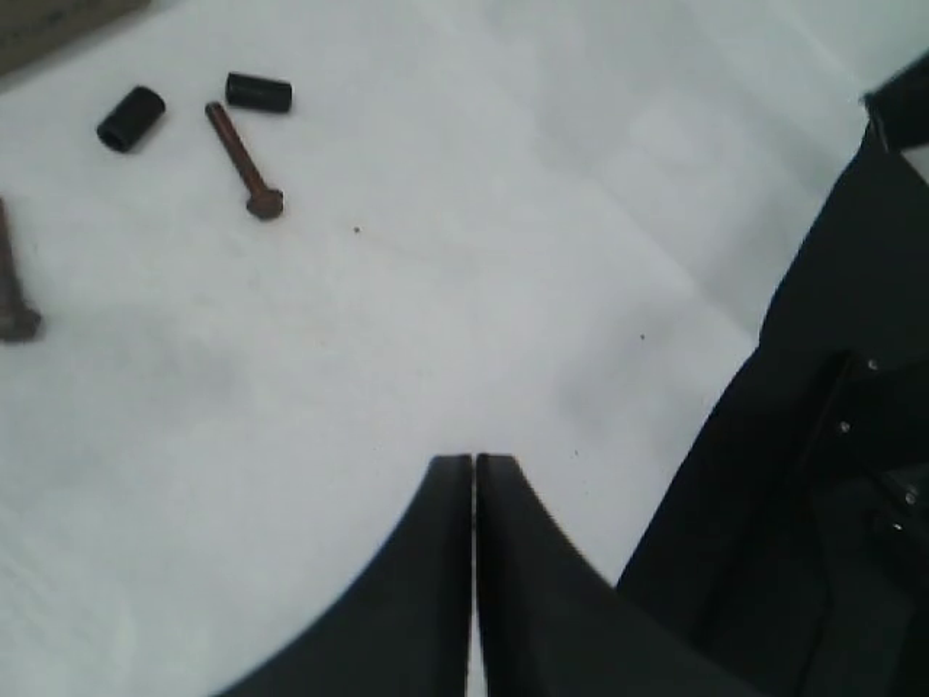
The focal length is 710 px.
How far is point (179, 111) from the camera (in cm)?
39.1
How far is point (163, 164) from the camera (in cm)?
37.7
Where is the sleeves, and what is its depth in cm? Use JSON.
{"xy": [131, 116], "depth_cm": 36.2}
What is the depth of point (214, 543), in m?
0.327
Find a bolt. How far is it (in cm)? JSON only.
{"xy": [243, 161], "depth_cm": 38.6}
